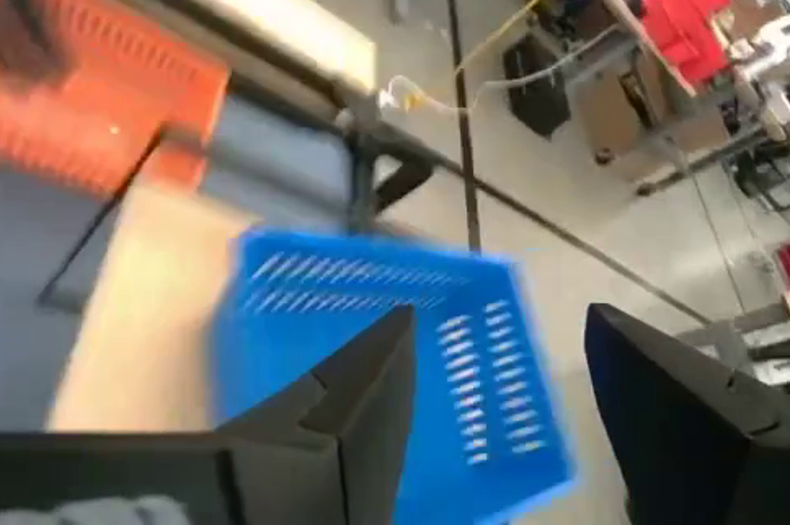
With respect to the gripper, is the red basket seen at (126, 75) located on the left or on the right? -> left
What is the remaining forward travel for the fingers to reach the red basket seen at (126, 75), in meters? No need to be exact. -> 0.29
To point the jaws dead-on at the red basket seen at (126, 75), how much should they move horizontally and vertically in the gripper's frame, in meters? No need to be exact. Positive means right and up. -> [-0.24, 0.03]
